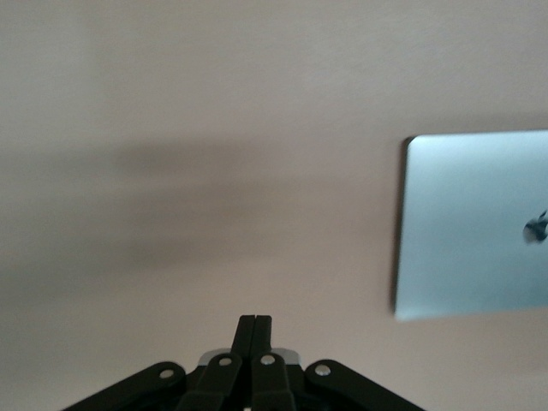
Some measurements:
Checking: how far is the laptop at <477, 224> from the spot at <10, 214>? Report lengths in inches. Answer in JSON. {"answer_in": 18.7}
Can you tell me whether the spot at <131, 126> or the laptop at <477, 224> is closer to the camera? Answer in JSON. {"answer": "spot at <131, 126>"}
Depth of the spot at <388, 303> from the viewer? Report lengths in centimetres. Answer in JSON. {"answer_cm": 38.5}
